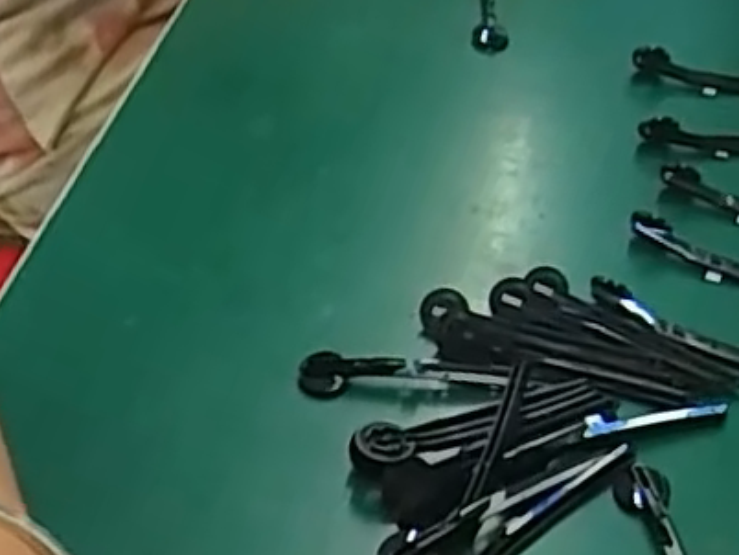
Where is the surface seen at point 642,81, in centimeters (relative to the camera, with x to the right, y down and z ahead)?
(10.9, -7.8, 43.5)

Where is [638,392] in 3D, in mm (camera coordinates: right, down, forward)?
(78, 33, 309)

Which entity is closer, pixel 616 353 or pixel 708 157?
pixel 616 353

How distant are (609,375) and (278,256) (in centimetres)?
11.7

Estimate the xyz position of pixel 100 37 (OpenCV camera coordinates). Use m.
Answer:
(-0.169, -0.151, 0.731)

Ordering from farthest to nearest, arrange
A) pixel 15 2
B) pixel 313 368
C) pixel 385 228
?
pixel 15 2
pixel 385 228
pixel 313 368

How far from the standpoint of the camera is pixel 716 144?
39.9 cm

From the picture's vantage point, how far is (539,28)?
0.66 metres

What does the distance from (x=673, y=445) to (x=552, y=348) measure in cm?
4.6

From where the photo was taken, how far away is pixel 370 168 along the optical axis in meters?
0.40

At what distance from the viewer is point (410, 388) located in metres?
0.32

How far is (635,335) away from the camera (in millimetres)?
324

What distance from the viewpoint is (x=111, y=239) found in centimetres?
38.2

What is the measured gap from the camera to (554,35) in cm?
65.8

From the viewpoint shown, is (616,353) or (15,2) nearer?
(616,353)

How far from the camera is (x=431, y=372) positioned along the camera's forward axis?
314mm

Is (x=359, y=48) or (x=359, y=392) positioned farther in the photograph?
(x=359, y=48)

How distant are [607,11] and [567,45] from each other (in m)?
0.03

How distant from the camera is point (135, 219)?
39.1cm

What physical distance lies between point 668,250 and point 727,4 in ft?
1.32

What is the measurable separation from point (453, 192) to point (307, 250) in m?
0.06

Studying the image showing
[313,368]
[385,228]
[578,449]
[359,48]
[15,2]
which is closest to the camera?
[578,449]

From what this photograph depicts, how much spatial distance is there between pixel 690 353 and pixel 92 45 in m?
0.51
